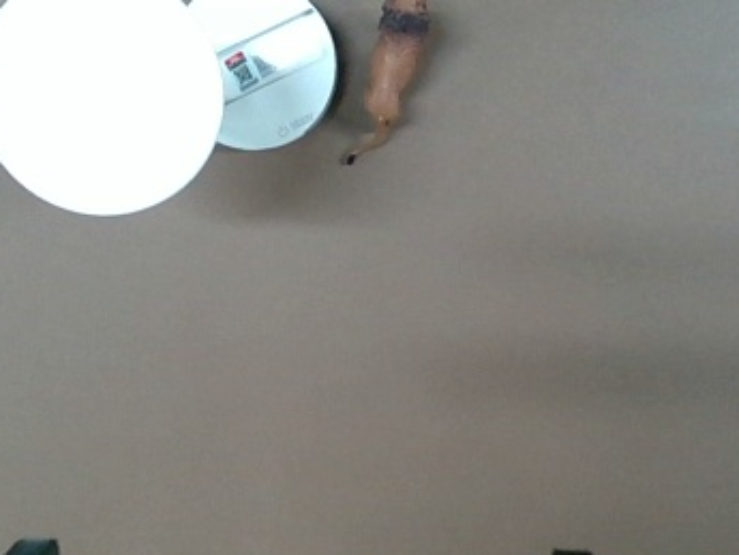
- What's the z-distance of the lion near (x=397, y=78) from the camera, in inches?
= 21.8
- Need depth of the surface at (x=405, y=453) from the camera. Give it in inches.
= 26.1
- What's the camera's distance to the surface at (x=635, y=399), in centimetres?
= 65.3
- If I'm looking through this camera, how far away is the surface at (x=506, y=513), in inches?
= 26.4
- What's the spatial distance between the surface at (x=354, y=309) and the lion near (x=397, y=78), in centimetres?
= 18.2
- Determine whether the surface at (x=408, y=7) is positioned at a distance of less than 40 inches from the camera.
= yep
